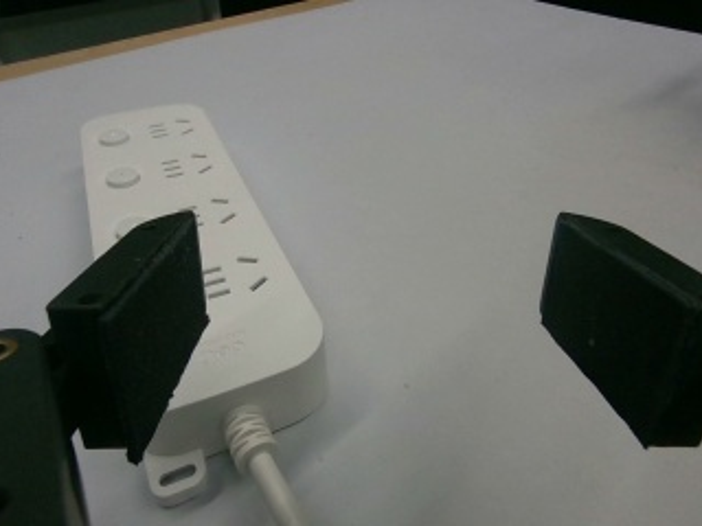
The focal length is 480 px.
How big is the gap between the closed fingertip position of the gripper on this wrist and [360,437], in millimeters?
83

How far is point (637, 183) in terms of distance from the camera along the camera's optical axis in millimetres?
288

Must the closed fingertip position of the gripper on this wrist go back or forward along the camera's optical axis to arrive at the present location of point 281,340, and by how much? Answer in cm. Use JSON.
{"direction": "forward", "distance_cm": 4.4}

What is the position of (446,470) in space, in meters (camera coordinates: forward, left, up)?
(0.153, -0.031, -0.067)

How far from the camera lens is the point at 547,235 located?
247 millimetres

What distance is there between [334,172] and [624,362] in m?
0.225

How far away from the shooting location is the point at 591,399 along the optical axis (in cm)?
17.4

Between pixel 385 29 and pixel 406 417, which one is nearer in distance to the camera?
pixel 406 417

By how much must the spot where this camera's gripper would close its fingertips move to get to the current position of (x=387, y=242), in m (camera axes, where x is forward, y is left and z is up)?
(0.132, -0.015, 0.006)

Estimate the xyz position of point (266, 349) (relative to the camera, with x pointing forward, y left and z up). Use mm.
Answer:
(149, 27, -27)

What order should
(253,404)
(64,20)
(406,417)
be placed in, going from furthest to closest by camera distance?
(64,20), (406,417), (253,404)

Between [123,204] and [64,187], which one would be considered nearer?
[123,204]

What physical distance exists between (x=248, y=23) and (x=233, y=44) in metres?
0.073

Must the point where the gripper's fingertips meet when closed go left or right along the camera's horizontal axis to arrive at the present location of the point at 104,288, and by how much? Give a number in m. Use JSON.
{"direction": "left", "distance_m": 0.041}

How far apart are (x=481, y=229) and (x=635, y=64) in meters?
0.322

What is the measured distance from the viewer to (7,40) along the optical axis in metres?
1.321

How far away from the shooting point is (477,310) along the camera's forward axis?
207 mm

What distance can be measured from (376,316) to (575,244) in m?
0.116

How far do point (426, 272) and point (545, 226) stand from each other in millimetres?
77

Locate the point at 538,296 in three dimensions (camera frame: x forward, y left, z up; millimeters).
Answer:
(213, -83, -15)

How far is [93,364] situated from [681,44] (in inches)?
24.03

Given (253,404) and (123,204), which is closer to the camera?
(253,404)

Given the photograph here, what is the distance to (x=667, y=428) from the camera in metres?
0.077

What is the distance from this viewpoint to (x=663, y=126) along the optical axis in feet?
1.144

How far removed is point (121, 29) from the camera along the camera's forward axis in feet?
4.989

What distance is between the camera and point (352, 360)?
185mm

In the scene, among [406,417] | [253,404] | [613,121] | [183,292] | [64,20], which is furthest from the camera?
[64,20]
